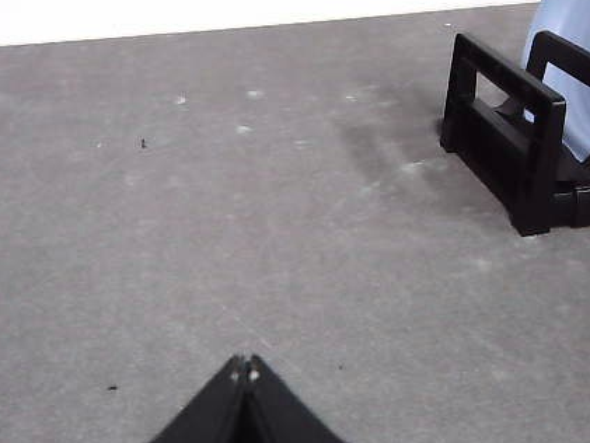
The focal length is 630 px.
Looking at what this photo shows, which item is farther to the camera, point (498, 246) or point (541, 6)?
point (541, 6)

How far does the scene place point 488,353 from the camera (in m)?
0.286

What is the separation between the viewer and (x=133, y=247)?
1.171 ft

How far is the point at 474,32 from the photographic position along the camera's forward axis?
2.192 ft

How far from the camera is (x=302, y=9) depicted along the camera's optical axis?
72.2 cm

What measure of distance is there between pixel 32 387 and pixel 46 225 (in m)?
0.135

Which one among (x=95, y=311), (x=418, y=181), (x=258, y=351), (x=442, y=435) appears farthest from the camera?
(x=418, y=181)

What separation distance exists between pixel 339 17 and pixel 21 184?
1.443 feet

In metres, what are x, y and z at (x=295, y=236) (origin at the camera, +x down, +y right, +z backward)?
(0.008, 0.000, -0.365)

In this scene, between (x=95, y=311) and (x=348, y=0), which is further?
(x=348, y=0)

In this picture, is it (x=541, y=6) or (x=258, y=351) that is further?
(x=541, y=6)

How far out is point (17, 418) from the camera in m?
0.253

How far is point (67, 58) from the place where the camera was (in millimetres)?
643

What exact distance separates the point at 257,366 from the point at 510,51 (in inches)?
22.39

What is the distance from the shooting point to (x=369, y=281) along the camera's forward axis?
0.330m

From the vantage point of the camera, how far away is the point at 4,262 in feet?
1.128

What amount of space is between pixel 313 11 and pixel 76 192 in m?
0.414

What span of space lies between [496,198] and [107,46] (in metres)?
0.453

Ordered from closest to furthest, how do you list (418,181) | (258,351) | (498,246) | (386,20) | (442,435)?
(442,435)
(258,351)
(498,246)
(418,181)
(386,20)

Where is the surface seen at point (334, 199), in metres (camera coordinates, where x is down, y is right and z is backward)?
(-0.013, 0.024, -0.399)

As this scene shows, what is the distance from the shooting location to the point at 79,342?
0.291 metres

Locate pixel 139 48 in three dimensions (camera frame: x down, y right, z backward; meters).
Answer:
(-0.180, -0.162, -0.661)

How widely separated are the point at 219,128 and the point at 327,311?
229 mm
